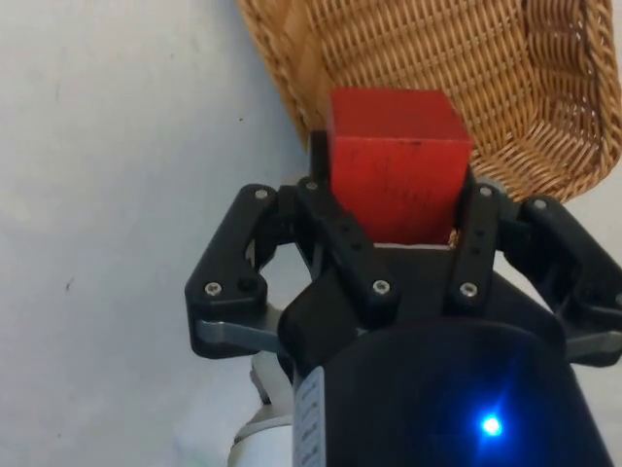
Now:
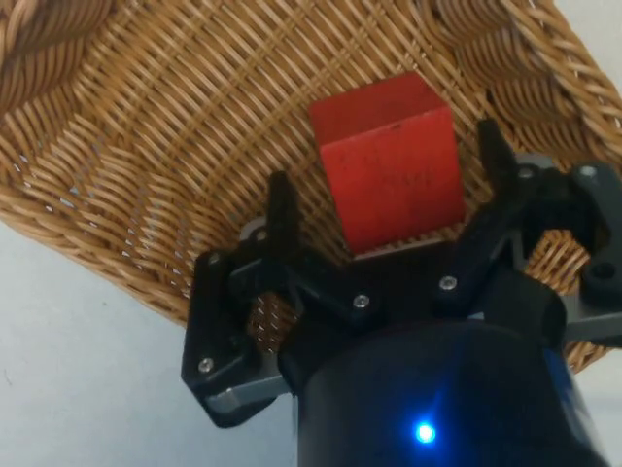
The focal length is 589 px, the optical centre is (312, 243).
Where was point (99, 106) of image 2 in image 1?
out of view
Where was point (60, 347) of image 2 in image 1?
[115, 82]
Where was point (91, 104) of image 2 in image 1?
out of view
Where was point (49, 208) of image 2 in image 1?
out of view
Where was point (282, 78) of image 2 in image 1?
out of view
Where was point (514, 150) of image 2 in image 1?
[522, 51]
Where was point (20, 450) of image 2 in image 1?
[28, 168]
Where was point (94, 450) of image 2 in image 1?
[91, 193]
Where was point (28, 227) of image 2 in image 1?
out of view
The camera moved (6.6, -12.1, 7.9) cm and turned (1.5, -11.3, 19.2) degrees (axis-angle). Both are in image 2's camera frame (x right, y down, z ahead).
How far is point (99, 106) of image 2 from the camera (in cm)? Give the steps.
Match in image 1: out of view, so can't triangulate
Depth by eye ≈ 25.0 cm
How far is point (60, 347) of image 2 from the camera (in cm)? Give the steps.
Match in image 1: (115, 82)
Lens distortion: small
Without the rotation = (115, 82) rotated by (-1.5, 11.3, -19.2) degrees = (200, 157)
Parallax in y = 157 - 347 = -190 px
Pixels from centre = 157 - 243 = -86 px
Depth = (focal length · move down - pixels from centre · move ahead) / parallax = (589 · (-12.1) - (-86) · 7.9) / (-190) = (-7126.9 - (-679.4)) / (-190) = -6447.5 / (-190) = 33.9 cm
